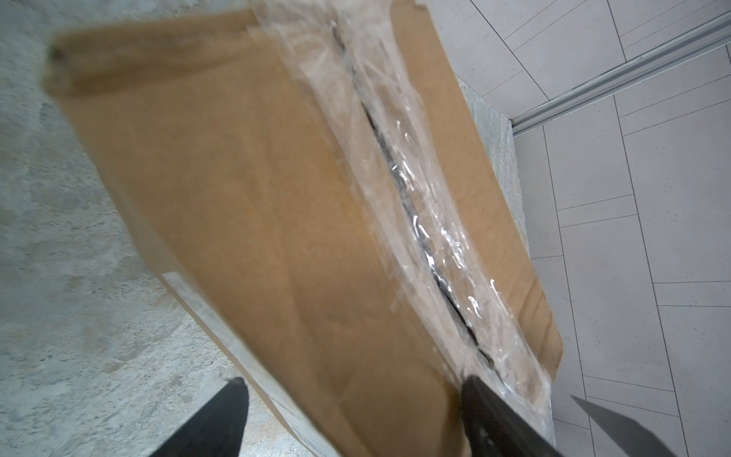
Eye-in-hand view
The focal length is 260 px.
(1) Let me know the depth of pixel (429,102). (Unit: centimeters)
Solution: ~10.6 cm
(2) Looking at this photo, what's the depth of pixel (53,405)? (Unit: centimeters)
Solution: ~13.4 cm
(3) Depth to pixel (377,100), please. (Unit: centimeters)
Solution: ~8.6 cm
